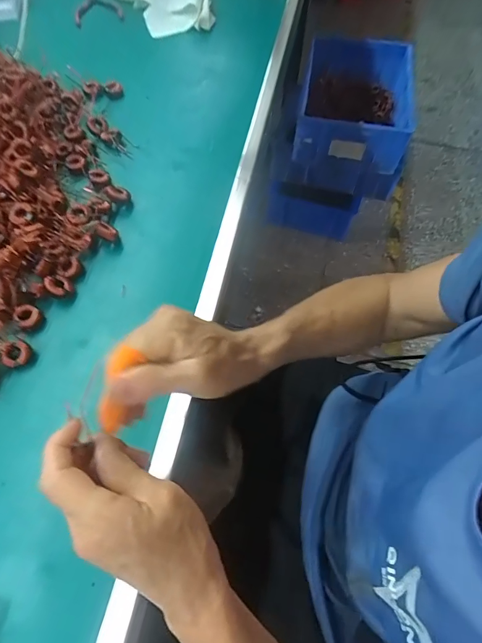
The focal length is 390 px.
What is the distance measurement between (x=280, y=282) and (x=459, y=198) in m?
0.794

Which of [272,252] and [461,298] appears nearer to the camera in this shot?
[461,298]

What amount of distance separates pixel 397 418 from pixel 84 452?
0.245 m

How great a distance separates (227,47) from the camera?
0.642 m

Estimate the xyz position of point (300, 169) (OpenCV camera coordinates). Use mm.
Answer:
(176, -454, 1162)

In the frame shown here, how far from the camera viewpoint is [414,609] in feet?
0.866

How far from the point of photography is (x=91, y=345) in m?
0.397

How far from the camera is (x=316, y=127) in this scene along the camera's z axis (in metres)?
1.017

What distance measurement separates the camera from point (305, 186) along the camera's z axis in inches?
47.97

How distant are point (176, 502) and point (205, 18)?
2.358 feet

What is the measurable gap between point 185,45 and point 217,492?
948mm

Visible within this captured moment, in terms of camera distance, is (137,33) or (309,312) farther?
(137,33)

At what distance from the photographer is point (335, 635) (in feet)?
1.268

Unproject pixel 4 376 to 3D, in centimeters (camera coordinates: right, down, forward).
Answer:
(-23.2, 5.4, 38.3)

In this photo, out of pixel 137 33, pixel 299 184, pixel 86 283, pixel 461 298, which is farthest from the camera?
pixel 299 184

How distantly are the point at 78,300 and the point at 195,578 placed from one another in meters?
0.300

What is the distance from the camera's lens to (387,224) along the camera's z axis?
136.9 cm

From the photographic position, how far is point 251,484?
19.11 inches

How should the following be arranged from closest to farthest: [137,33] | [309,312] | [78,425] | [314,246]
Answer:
[78,425] → [309,312] → [137,33] → [314,246]

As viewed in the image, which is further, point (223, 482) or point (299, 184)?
point (299, 184)

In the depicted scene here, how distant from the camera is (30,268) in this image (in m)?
0.415

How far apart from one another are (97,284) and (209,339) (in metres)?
0.225

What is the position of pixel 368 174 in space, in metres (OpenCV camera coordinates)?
(0.372, -0.430, 1.137)
